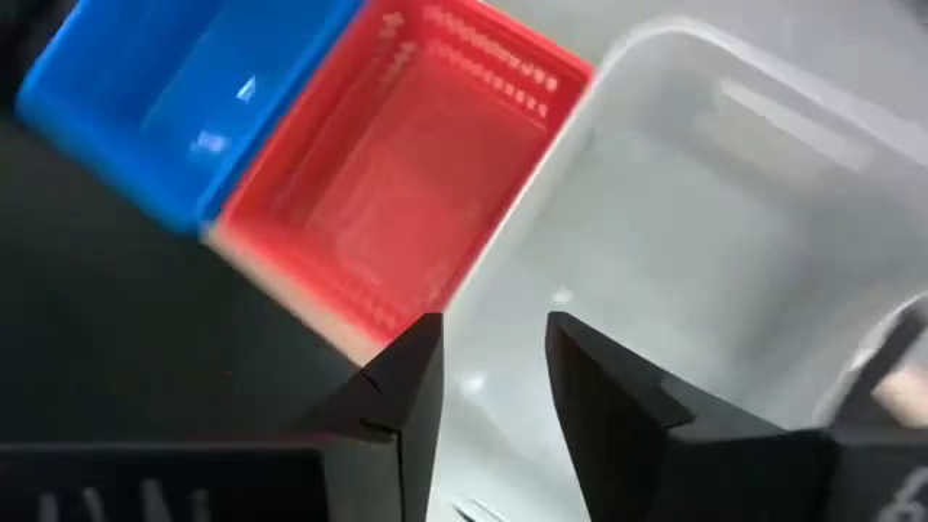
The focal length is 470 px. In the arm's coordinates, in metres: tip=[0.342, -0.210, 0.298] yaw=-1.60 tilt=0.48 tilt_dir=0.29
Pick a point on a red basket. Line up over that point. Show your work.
Red basket: pixel (395, 164)
Where the gripper would land: (528, 319)
Offset right in the image ≈ -0.081 m
Offset up in the image ≈ 0.095 m
Image right, in the arm's axes = (cos(yaw), sin(yaw)) = (cos(-1.60), sin(-1.60)) = (-0.029, -1.000)
Image up, in the arm's axes = (-sin(yaw), cos(yaw)) = (1.000, -0.029)
Move = offset right * image right + offset up * image up = -0.081 * (-0.029, -1.000) + 0.095 * (1.000, -0.029) = (0.097, 0.078) m
Target = tip + move = (0.342, -0.210) + (0.097, 0.078) = (0.439, -0.132) m
Distance to move = sqrt(0.097^2 + 0.078^2) = 0.124 m
Lined up before moving (within 0.02 m)? 0.124 >= 0.02, so no
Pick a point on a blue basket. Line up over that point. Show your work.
Blue basket: pixel (208, 81)
Where the gripper would land: (528, 319)
Offset right in the image ≈ -0.207 m
Offset up in the image ≈ 0.155 m
Image right, in the arm's axes = (cos(yaw), sin(yaw)) = (cos(-1.60), sin(-1.60)) = (-0.029, -1.000)
Image up, in the arm's axes = (-sin(yaw), cos(yaw)) = (1.000, -0.029)
Move = offset right * image right + offset up * image up = -0.207 * (-0.029, -1.000) + 0.155 * (1.000, -0.029) = (0.161, 0.203) m
Target = tip + move = (0.342, -0.210) + (0.161, 0.203) = (0.503, -0.007) m
Distance to move = sqrt(0.161^2 + 0.203^2) = 0.259 m
Lined up before moving (within 0.02 m)? 0.259 >= 0.02, so no
